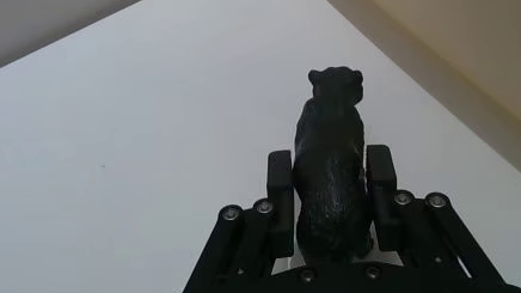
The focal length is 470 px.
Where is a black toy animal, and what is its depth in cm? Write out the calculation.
Position in the image: (329, 160)
Edges: (294, 167), (362, 163)
Span in pixels = sqrt((362 - 294)**2 + (167 - 163)**2) = 68 px
Physical span ~ 2.4 cm
Distance from the camera = focal length * physical span / span in pixels = 470 * 2.4 / 68 = 16.6 cm
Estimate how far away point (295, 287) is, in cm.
11.2
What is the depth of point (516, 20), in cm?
18.3
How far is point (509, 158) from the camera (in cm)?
21.8
